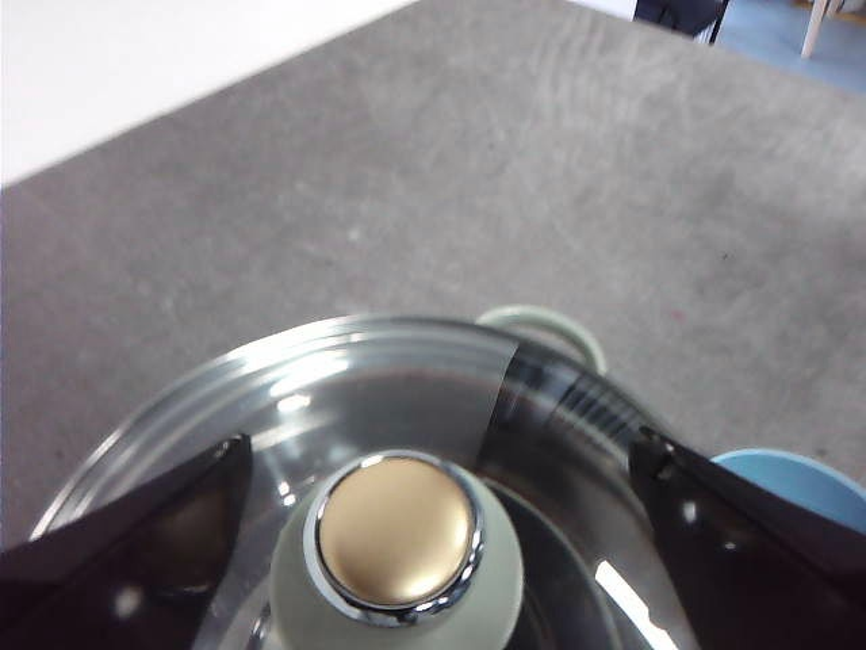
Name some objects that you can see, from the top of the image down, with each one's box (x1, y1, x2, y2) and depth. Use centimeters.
silver metal pot lid: [34, 317, 697, 650], 25.9 cm
blue cup: [713, 448, 866, 535], 32.1 cm

